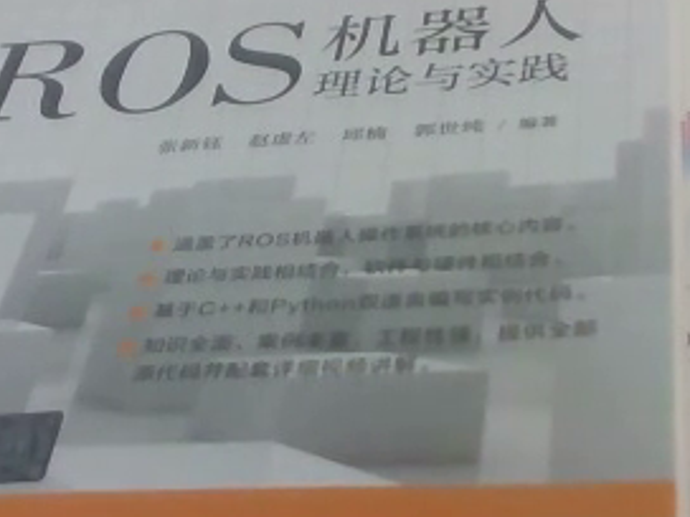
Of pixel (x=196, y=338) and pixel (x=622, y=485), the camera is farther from pixel (x=196, y=338).
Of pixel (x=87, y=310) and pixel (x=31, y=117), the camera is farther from pixel (x=31, y=117).
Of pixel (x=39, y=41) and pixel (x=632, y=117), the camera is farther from pixel (x=39, y=41).
